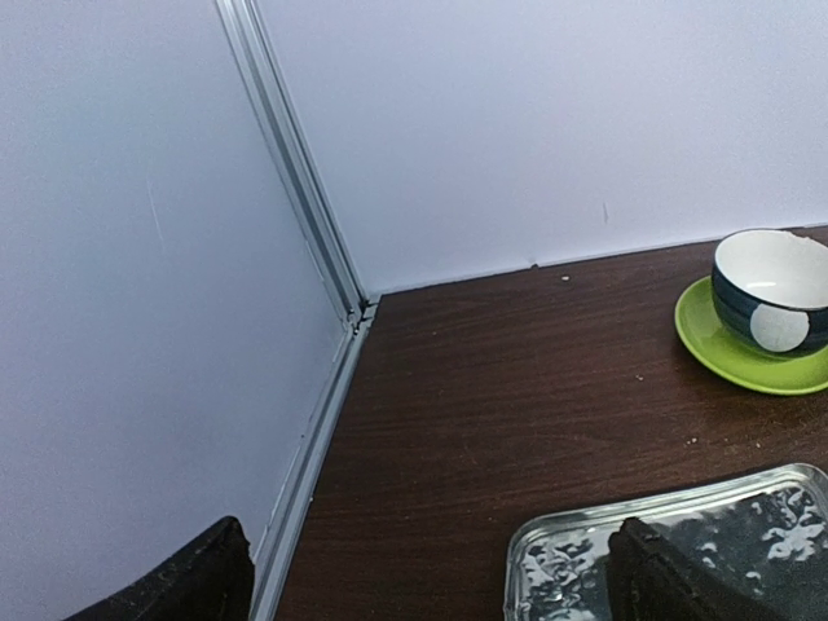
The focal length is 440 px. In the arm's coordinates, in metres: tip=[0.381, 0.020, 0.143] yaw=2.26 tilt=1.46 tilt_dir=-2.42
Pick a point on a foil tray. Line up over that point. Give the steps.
Foil tray: pixel (754, 529)
Where the gripper would land: below the picture
Gap right in the picture ≈ 0.145 m
Gap up in the picture ≈ 0.036 m
Picture right, in the arm's axes = (cos(yaw), sin(yaw)) = (cos(2.26), sin(2.26)) = (-0.636, 0.772)
Picture up, in the arm's axes = (-sin(yaw), cos(yaw)) = (-0.772, -0.636)
Move = gap right × picture right + gap up × picture up = 0.145 × (-0.636, 0.772) + 0.036 × (-0.772, -0.636) = (-0.120, 0.089) m
Goal = tip + move = (0.381, 0.020) + (-0.120, 0.089) = (0.261, 0.109) m
Distance to move = √((-0.120)² + 0.089²) = 0.149 m
Lined up already (within 0.02 m)? 0.149 ≥ 0.02, so no
